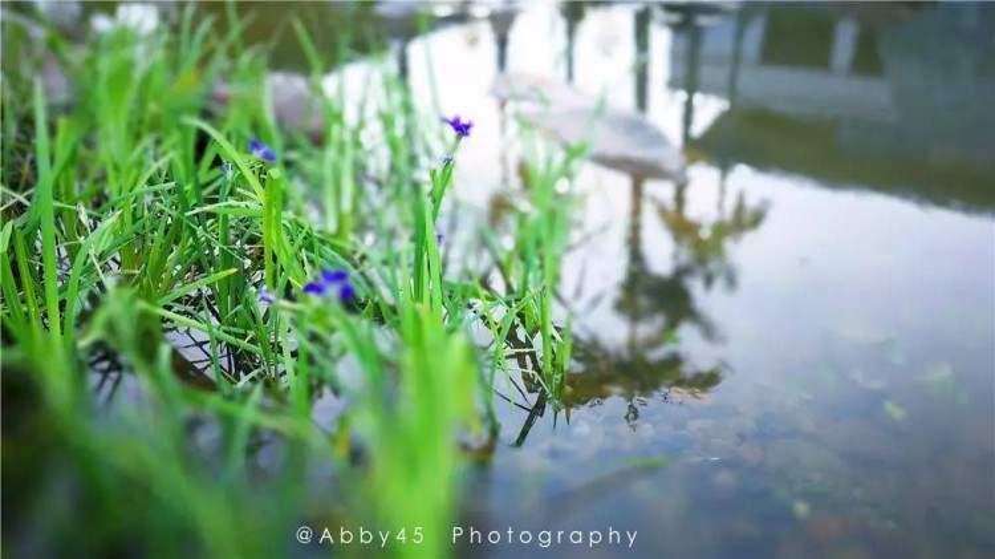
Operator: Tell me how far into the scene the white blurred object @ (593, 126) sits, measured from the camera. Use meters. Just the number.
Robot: 4.62
